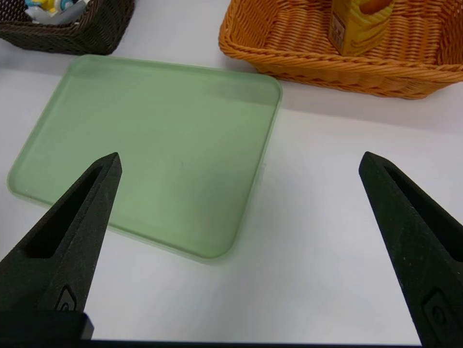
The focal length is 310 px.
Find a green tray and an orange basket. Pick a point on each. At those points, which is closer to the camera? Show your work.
Green tray: at (183, 116), depth ≈ 46.2 cm
Orange basket: at (440, 50), depth ≈ 39.5 cm
Compare the depths: 39.5 < 46.2
Closer to the camera: orange basket
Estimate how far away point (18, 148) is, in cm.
52.1
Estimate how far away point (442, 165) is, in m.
0.352
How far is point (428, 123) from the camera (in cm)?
37.5
